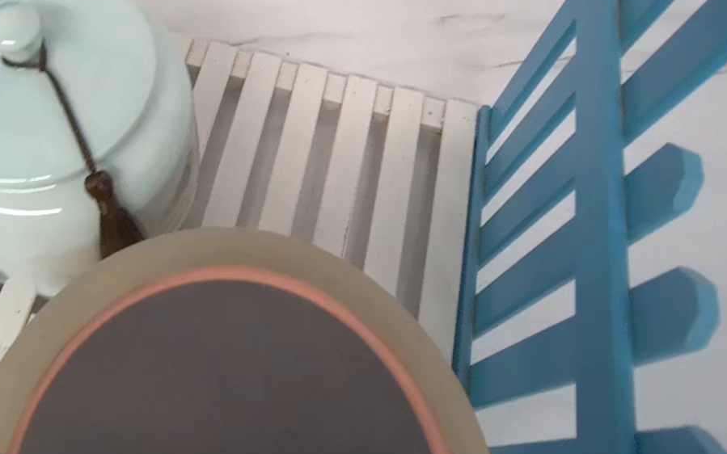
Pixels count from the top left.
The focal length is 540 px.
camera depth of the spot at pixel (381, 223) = 0.330 m.
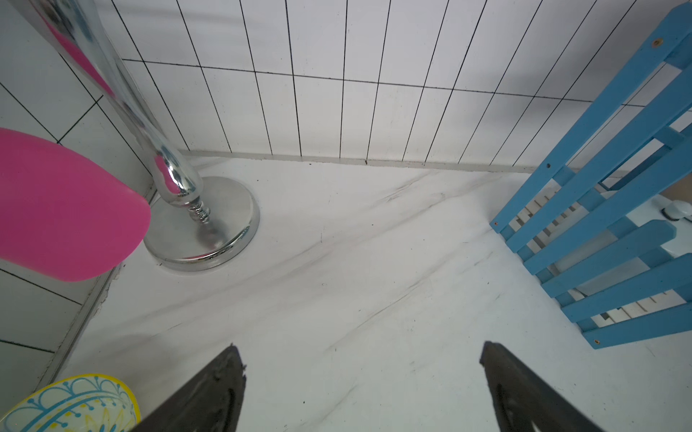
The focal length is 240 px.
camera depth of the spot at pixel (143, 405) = 0.241 m.
